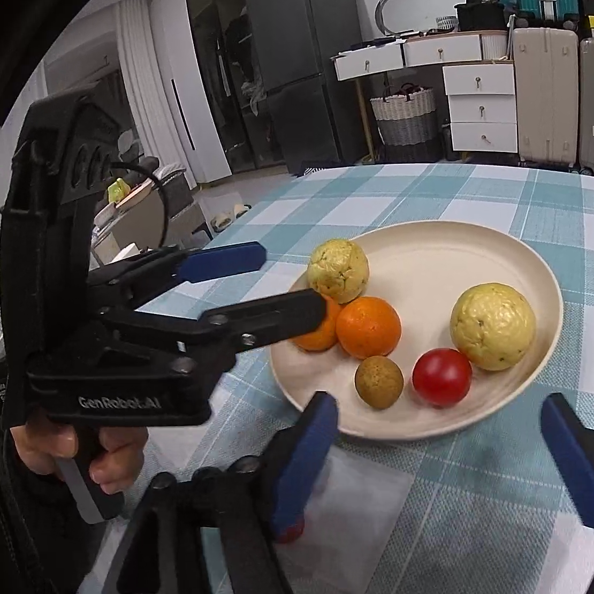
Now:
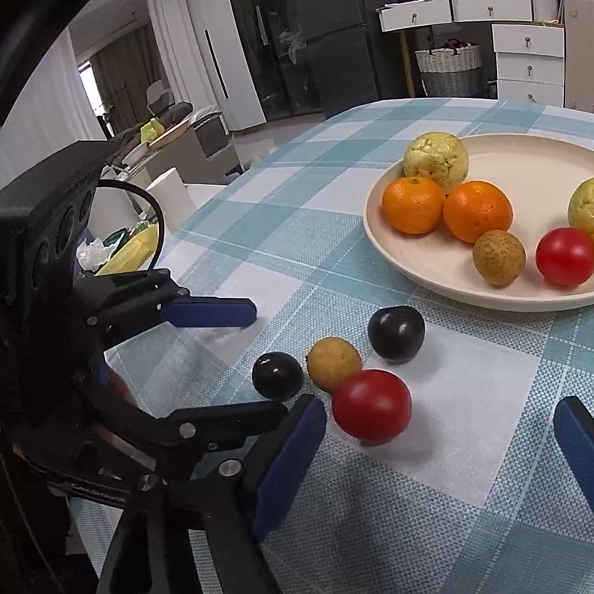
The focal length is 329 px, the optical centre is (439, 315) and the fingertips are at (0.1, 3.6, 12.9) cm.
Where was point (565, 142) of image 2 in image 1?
[471, 224]
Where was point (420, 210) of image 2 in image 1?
[316, 330]
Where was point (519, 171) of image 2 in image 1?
[419, 268]
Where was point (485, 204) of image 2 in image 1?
[369, 325]
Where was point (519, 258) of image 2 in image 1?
[393, 386]
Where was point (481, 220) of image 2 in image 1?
[365, 343]
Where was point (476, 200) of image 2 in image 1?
[362, 321]
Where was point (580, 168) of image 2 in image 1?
[479, 259]
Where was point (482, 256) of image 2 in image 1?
[360, 384]
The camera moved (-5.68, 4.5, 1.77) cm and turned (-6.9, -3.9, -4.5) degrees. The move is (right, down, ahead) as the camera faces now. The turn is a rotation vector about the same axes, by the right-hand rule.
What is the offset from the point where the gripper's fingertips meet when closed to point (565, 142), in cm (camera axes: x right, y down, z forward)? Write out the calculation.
In image 1: (471, 224)
Lens distortion: too large to triangulate
Depth ≈ 24.8 cm
Right of the camera ≈ 11.2 cm
Down from the camera ≈ -15.4 cm
Offset = (right, down, depth) - fingertips = (11.2, -15.4, 24.8) - (0.1, 3.6, 12.9) = (11.1, -19.0, 11.9) cm
Between the fingers? no
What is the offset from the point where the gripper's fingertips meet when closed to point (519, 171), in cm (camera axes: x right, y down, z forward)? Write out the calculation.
In image 1: (419, 268)
Lens distortion: too large to triangulate
Depth ≈ 25.9 cm
Right of the camera ≈ 6.9 cm
Down from the camera ≈ -12.4 cm
Offset = (right, down, depth) - fingertips = (6.9, -12.4, 25.9) - (0.1, 3.6, 12.9) = (6.8, -16.0, 13.0) cm
Between the fingers? no
